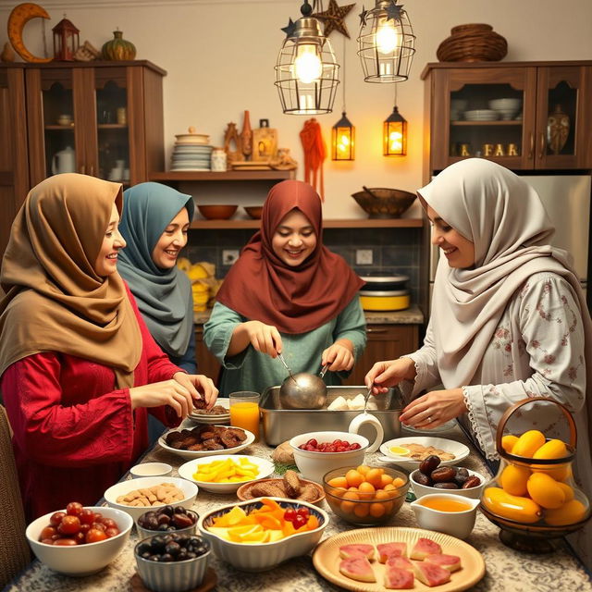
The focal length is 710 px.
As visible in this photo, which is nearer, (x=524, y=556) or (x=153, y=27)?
(x=524, y=556)

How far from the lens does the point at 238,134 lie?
178 inches

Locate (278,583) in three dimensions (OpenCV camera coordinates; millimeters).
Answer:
(-30, 496, 1231)

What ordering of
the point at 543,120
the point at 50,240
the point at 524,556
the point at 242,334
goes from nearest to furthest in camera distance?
the point at 524,556 → the point at 50,240 → the point at 242,334 → the point at 543,120

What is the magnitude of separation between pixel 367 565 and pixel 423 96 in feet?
12.1

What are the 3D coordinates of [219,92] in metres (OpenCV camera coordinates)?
(-0.49, -1.29, 4.54)

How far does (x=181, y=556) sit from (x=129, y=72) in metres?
3.58

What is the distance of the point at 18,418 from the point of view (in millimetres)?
1658

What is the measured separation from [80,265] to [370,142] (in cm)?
298

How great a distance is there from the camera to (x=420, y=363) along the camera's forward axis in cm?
217

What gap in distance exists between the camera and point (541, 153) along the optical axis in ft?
13.1

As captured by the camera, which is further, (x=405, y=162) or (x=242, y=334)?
(x=405, y=162)

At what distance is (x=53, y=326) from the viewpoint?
173 centimetres

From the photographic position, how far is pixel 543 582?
4.00 ft

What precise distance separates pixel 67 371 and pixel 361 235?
121 inches

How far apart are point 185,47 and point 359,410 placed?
11.0ft

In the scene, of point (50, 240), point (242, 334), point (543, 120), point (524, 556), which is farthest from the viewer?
point (543, 120)

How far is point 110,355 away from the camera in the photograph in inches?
73.2

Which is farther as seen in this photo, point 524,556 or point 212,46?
point 212,46

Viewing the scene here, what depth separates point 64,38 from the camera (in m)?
4.27

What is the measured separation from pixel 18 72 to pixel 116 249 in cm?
289

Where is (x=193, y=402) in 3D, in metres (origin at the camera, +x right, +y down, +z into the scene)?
(-0.28, 0.29, 1.94)

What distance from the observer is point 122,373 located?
1.91m
